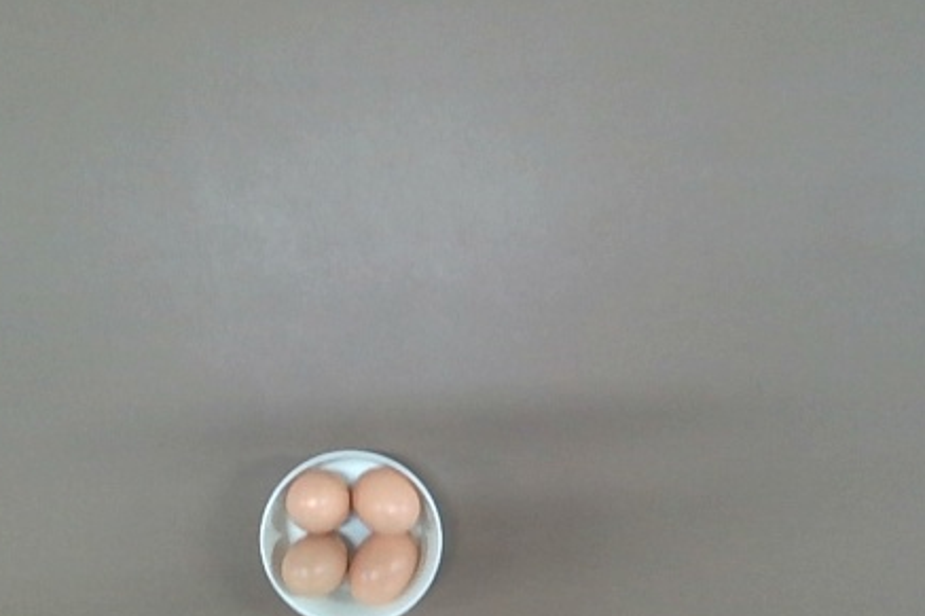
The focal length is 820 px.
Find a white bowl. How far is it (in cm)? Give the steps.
Position in the image: (335, 610)
Edge pixels: (261, 539), (441, 539)
Apparent size = 441 − 261 = 180 px
True size ≈ 12.1 cm
Depth = focal length × true size ÷ apparent size = 820 × 12.1 ÷ 180 = 55.1 cm
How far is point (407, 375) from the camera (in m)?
0.573
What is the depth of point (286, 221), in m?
0.559
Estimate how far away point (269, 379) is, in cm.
57.1
